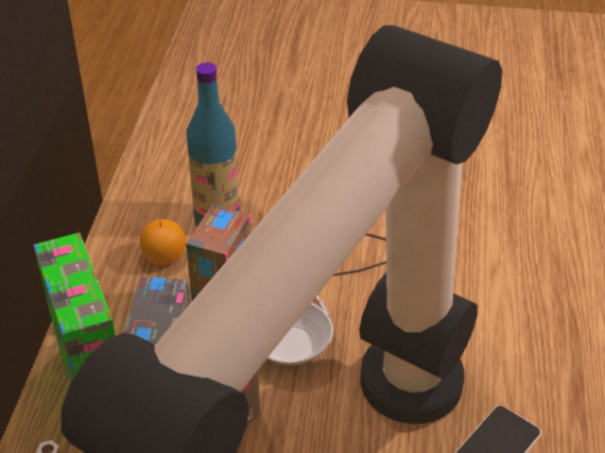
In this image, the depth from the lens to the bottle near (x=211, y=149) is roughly 5.0 feet.
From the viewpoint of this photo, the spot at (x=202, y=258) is 4.6 feet away.
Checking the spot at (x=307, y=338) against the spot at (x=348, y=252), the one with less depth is the spot at (x=348, y=252).
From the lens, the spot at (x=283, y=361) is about 4.6 feet away.
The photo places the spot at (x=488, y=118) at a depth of 3.4 feet.
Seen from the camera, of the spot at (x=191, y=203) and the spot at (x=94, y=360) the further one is the spot at (x=191, y=203).
